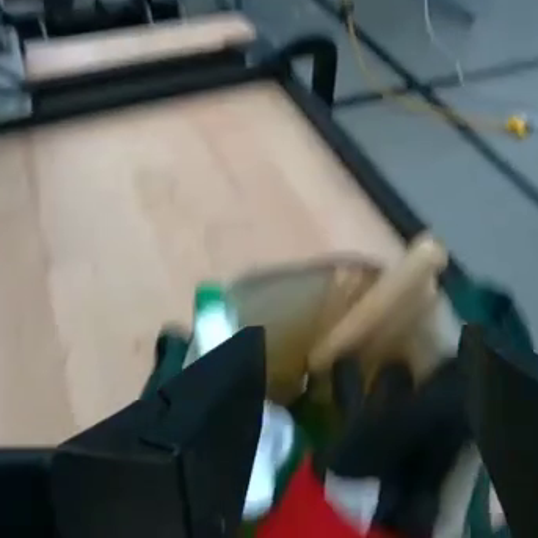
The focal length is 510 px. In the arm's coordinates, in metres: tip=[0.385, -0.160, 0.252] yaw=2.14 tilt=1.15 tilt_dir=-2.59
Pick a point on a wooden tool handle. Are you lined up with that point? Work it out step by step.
Wooden tool handle: at (403, 281)
Spot straight below the gripper: (327, 523)
Error right in the image ≈ 0.038 m
Error up in the image ≈ 0.099 m
Image right, in the arm's axes = (cos(yaw), sin(yaw)) = (cos(2.14), sin(2.14)) = (-0.539, 0.842)
Image up, in the arm's axes = (-sin(yaw), cos(yaw)) = (-0.842, -0.539)
Move = error right × image right + error up × image up = 0.038 × (-0.539, 0.842) + 0.099 × (-0.842, -0.539) = (-0.104, -0.021) m
Goal = tip + move = (0.385, -0.160) + (-0.104, -0.021) = (0.281, -0.181) m
Length of the move = √((-0.104)² + (-0.021)²) = 0.106 m
Lined up (within 0.02 m)? 0.106 ≥ 0.02, so no
